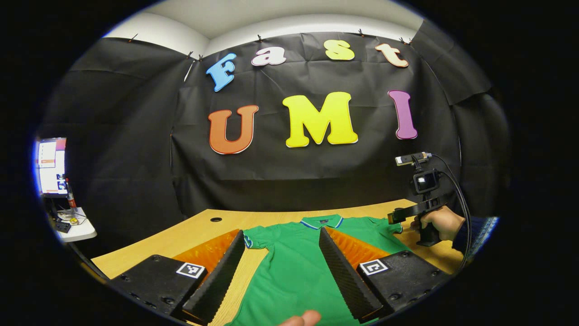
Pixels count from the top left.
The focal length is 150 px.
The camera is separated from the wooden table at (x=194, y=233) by 405mm.
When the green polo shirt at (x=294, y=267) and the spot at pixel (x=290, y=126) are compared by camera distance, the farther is the spot at pixel (x=290, y=126).
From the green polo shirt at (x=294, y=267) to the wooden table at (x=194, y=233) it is 390mm.
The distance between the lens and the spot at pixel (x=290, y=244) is 377mm.
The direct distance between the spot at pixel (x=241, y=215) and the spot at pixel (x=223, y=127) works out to 536mm.
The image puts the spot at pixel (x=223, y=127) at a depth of 717mm.
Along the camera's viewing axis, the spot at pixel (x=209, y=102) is 716mm out.
